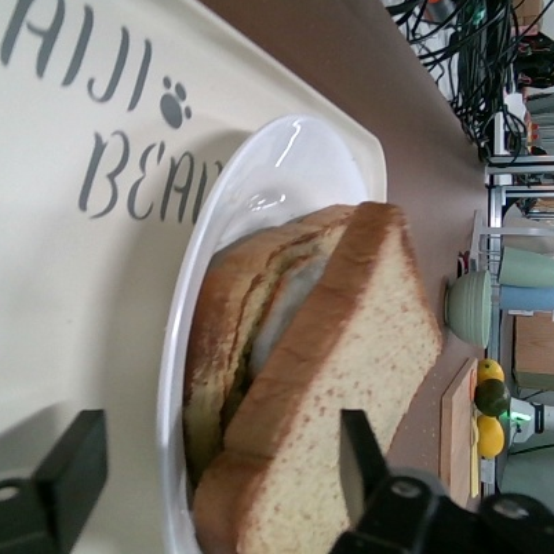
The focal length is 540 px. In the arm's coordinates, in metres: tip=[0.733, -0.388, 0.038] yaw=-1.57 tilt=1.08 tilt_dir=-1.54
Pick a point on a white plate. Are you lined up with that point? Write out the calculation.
White plate: pixel (296, 167)
Spot straight below the gripper: (182, 421)
Offset right in the image ≈ 0.104 m
Offset up in the image ≈ 0.085 m
Image right, in the arm's axes = (cos(yaw), sin(yaw)) = (cos(-1.57), sin(-1.57)) = (0.001, -1.000)
Image up, in the arm's axes = (-sin(yaw), cos(yaw)) = (1.000, 0.001)
Move = offset right × image right + offset up × image up = 0.104 × (0.001, -1.000) + 0.085 × (1.000, 0.001) = (0.085, -0.104) m
Target = tip + move = (0.733, -0.388) + (0.085, -0.104) = (0.818, -0.492) m
Length of the move = √(0.085² + (-0.104)²) = 0.134 m
Lined up (within 0.02 m)? 0.134 ≥ 0.02, so no
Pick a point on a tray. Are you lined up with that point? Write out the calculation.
Tray: pixel (66, 109)
Spot straight below the gripper: (182, 421)
Offset right in the image ≈ -0.016 m
Offset up in the image ≈ 0.100 m
Image right, in the arm's axes = (cos(yaw), sin(yaw)) = (cos(-1.57), sin(-1.57)) = (0.001, -1.000)
Image up, in the arm's axes = (-sin(yaw), cos(yaw)) = (1.000, 0.001)
Move = offset right × image right + offset up × image up = -0.016 × (0.001, -1.000) + 0.100 × (1.000, 0.001) = (0.100, 0.016) m
Target = tip + move = (0.733, -0.388) + (0.100, 0.016) = (0.833, -0.372) m
Length of the move = √(0.100² + 0.016²) = 0.101 m
Lined up (within 0.02 m)? 0.101 ≥ 0.02, so no
